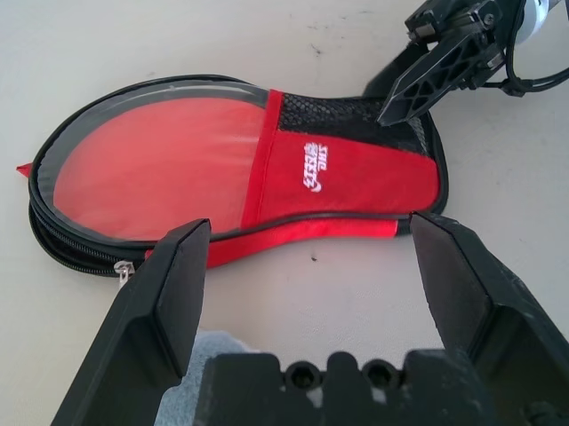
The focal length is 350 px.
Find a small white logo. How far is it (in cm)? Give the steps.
Location: (315, 153)
Opposite edges: (304, 167), (326, 168)
Apparent size = sqrt((326 - 304)^2 + (168 - 167)^2) = 22 px
Real size: about 1.6 cm
Depth = focal length * real size / apparent size = 350 * 1.6 / 22 = 25.5 cm
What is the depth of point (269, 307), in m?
0.211
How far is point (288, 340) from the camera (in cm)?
19.9
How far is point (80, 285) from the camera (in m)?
0.218
